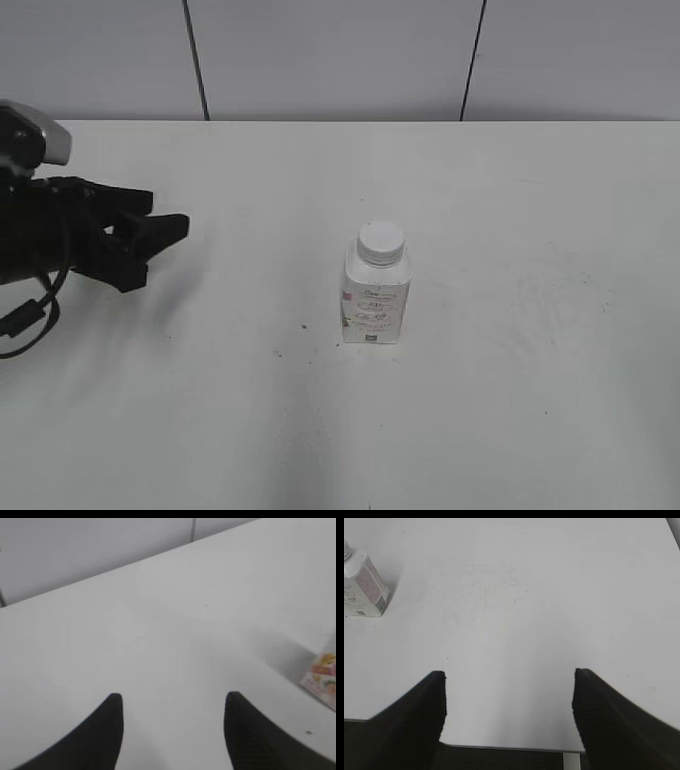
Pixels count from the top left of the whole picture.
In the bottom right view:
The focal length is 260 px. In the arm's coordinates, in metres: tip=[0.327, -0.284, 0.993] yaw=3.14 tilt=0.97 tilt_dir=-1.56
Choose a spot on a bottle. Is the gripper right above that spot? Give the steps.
Bottle: at (362, 587)
Going straight down, the gripper lands at: (511, 752)
Gap right in the picture ~ -0.204 m
Gap up in the picture ~ 0.209 m
Picture right, in the arm's axes = (cos(yaw), sin(yaw)) = (cos(3.14), sin(3.14)) = (-1.000, 0.002)
Picture up, in the arm's axes = (-sin(yaw), cos(yaw)) = (-0.002, -1.000)
Move = gap right * picture right + gap up * picture up = -0.204 * (-1.000, 0.002) + 0.209 * (-0.002, -1.000) = (0.204, -0.209) m
Target = tip + move = (0.327, -0.284) + (0.204, -0.209) = (0.531, -0.493) m
Length of the move = sqrt(0.204**2 + (-0.209)**2) = 0.292 m
Lined up (within 0.02 m)? 0.292 >= 0.02, so no
